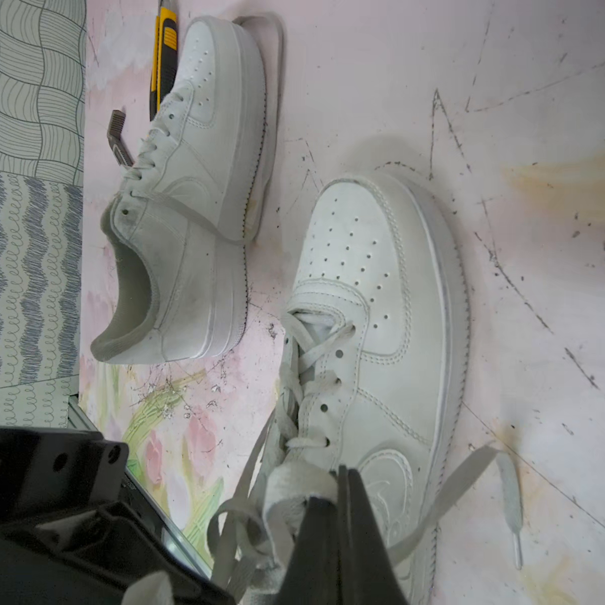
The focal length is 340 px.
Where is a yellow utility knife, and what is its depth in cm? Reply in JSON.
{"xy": [165, 34], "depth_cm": 38.5}
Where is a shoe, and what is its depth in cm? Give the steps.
Location: (172, 223)
Edges: (121, 186), (248, 198)
Size in pixels = sqrt((248 - 121)**2 + (198 - 186)**2) = 128 px
True size ~ 10.1 cm
Depth = focal length * true size / size in pixels = 340 * 10.1 / 128 = 26.8 cm
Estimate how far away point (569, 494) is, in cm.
16.9
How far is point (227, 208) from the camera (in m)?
0.298
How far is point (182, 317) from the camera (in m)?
0.275
